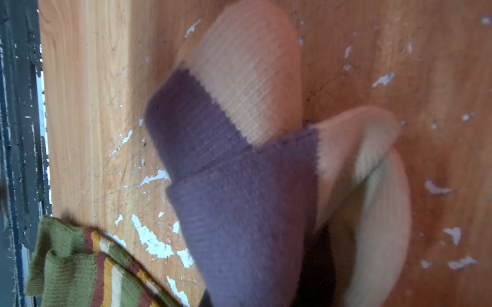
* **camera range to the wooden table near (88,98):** 0.150 metres
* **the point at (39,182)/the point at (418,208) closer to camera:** the point at (418,208)
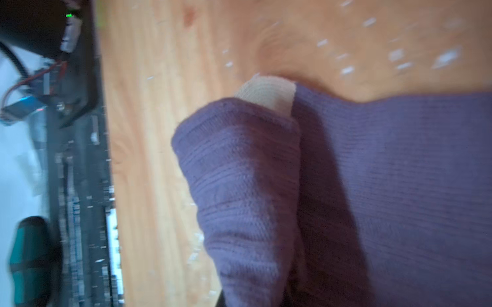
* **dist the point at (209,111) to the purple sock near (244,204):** 0.038 metres
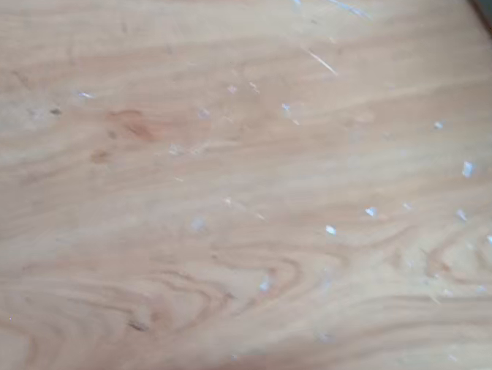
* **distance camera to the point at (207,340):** 0.174 metres
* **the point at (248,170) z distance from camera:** 0.212 metres
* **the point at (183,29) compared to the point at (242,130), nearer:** the point at (242,130)
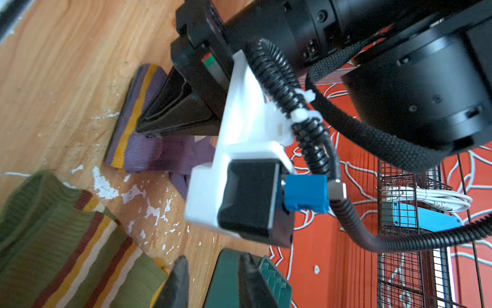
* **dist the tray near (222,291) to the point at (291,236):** 0.327 metres
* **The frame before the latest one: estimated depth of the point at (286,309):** 0.180 metres
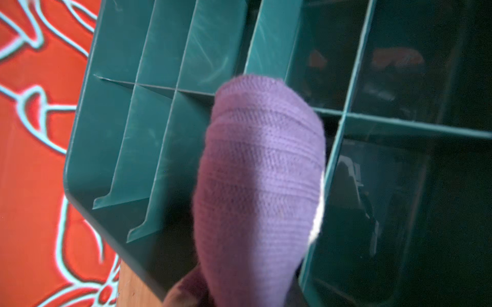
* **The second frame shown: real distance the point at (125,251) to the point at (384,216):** 0.184 metres
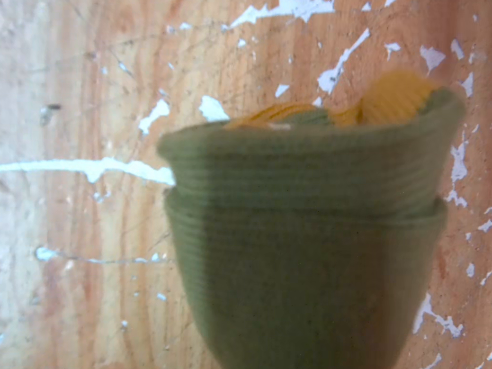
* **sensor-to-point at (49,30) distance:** 0.092 metres
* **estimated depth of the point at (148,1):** 0.097 metres
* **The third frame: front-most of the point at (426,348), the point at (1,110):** the point at (426,348)
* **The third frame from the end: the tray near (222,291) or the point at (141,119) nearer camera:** the point at (141,119)
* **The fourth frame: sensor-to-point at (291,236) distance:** 0.101 metres
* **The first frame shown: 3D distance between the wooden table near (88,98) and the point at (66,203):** 0.088 metres
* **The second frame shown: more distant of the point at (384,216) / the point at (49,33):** the point at (49,33)
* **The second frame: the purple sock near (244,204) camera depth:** 0.076 metres
